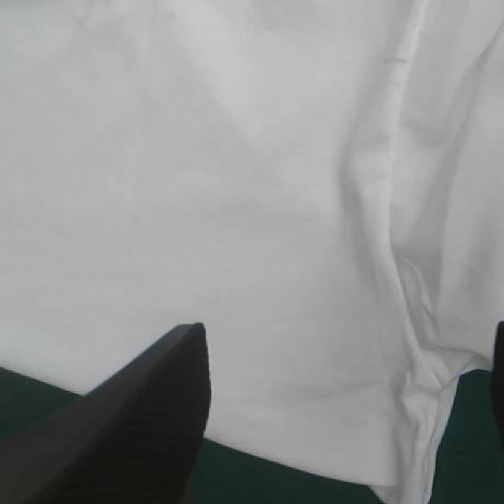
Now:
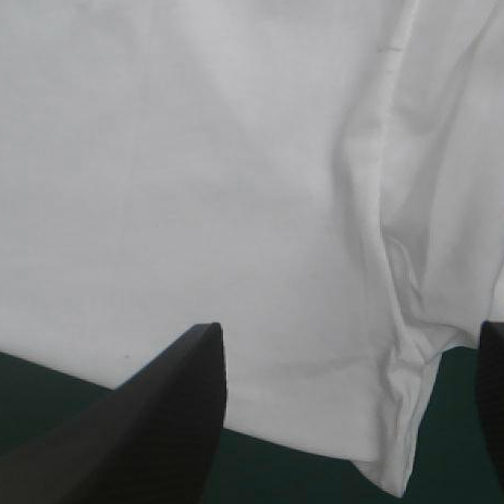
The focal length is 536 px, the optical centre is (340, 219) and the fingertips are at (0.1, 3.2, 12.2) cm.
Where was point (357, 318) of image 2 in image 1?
[370, 340]
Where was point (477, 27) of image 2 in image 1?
[487, 37]
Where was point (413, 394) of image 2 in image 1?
[430, 419]
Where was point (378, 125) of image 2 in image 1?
[386, 140]
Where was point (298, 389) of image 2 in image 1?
[310, 412]
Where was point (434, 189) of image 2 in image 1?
[447, 208]
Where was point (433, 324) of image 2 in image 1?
[450, 349]
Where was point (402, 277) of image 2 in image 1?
[415, 299]
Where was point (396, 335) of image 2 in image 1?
[411, 359]
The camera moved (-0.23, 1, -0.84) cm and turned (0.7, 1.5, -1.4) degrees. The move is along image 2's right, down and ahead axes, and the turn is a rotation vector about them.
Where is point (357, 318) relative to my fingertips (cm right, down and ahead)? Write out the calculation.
In image 1: (370, 340)
Lens distortion: small
Without the rotation = (370, 340) rotated by (-0.7, -1.5, 1.4) degrees = (353, 347)
Parallax in y = 347 - 318 = 29 px
Pixels from centre = 347 - 219 = 128 px
Depth = (focal length × move down - pixels from centre × move ahead) / parallax = (536 × 1 - 128 × (-0.84)) / 29 = (536 - (-107.52)) / 29 = 643.52 / 29 = 22.2 cm
Right of the camera = (x - centre x) × depth / focal length = (357 - 340) × 22.2 / 536 = 0.7 cm
Down from the camera = (y - centre y) × depth / focal length = (318 - 219) × 22.2 / 536 = 4.1 cm
Offset = (right, down, depth) - fingertips = (0.7, 4.1, 22.2) - (0.1, 3.2, 12.2) = (0.6, 0.9, 10.0) cm
Would the fingertips close on that exact spot? no
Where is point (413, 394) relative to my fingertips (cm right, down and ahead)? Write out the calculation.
In image 1: (430, 419)
Lens distortion: small
Without the rotation = (430, 419) rotated by (-0.7, -1.5, 1.4) degrees = (411, 428)
Parallax in y = 428 - 394 = 34 px
Pixels from centre = 428 - 219 = 209 px
Depth = (focal length × move down - pixels from centre × move ahead) / parallax = (536 × 1 - 209 × (-0.84)) / 34 = (536 - (-175.56)) / 34 = 711.56 / 34 = 20.9 cm
Right of the camera = (x - centre x) × depth / focal length = (413 - 340) × 20.9 / 536 = 2.8 cm
Down from the camera = (y - centre y) × depth / focal length = (394 - 219) × 20.9 / 536 = 6.8 cm
Offset = (right, down, depth) - fingertips = (2.8, 6.8, 20.9) - (0.1, 3.2, 12.2) = (2.7, 3.6, 8.7) cm
Would the fingertips close on that exact spot? no
